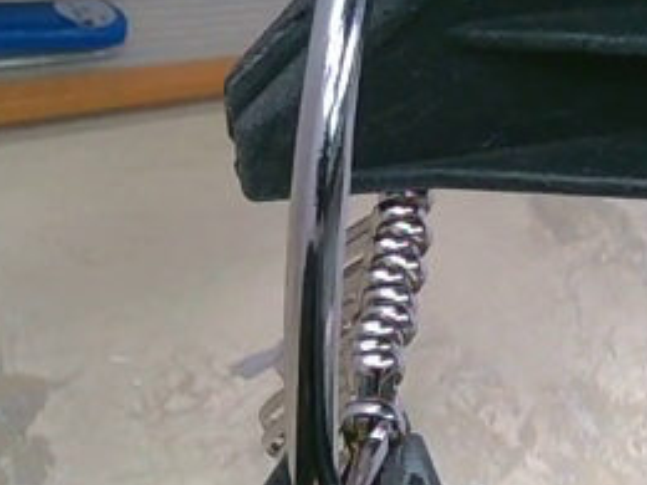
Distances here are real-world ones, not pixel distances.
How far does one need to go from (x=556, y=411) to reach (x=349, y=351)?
34.1cm

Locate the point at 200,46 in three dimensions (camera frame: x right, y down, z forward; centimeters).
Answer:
(-6.5, -10.5, 53.7)

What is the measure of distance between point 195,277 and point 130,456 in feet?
0.31

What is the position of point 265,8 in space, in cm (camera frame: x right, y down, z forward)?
(-3.3, -13.7, 58.6)

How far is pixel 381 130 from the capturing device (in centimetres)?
14.0

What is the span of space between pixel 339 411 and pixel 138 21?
1.396ft

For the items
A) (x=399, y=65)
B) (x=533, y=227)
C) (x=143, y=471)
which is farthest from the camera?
(x=533, y=227)

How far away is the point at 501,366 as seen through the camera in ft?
1.53

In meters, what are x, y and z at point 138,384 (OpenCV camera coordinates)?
(-0.071, 0.056, 0.384)

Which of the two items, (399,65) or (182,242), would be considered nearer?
(399,65)

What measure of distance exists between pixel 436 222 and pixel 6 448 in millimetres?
258

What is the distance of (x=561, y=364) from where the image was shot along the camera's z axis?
1.586 feet

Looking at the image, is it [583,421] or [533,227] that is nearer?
[583,421]

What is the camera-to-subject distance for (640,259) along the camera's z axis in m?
0.57

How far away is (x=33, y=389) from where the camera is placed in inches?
14.39

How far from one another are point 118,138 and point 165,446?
16.5 centimetres

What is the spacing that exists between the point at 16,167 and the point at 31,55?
0.07 metres

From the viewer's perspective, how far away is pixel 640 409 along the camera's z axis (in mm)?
484

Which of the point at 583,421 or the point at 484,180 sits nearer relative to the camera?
the point at 484,180

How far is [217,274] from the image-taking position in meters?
0.44

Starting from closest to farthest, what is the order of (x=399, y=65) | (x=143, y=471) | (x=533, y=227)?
1. (x=399, y=65)
2. (x=143, y=471)
3. (x=533, y=227)

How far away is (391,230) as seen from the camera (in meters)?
0.15

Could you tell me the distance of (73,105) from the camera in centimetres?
44.8
